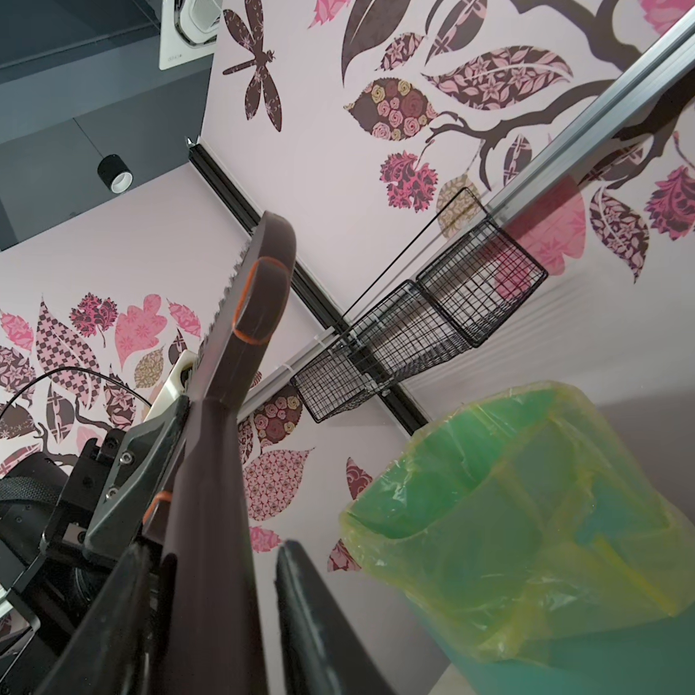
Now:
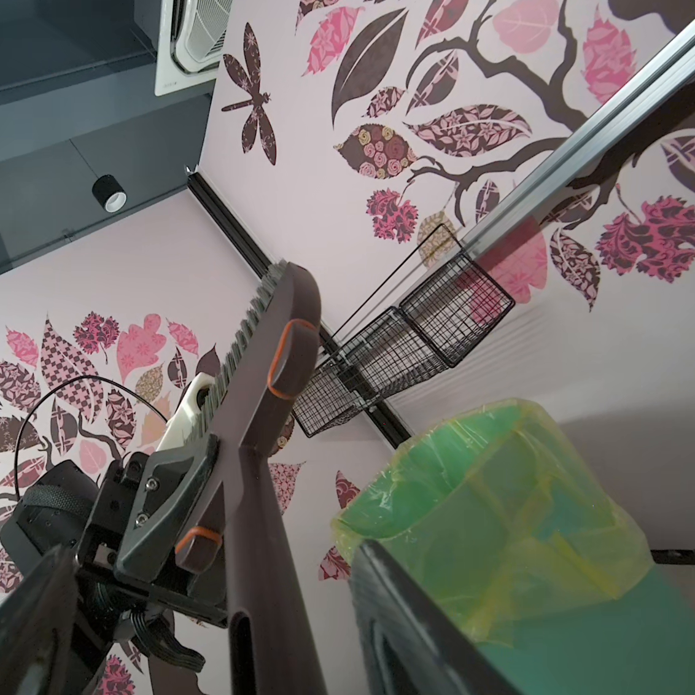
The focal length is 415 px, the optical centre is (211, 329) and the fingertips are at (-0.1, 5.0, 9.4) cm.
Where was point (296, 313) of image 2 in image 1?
[264, 252]
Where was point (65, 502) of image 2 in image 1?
[36, 493]
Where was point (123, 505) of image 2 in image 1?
[96, 482]
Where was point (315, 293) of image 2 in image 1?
[289, 234]
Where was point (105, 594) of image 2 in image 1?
[82, 580]
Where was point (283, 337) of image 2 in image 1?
[249, 275]
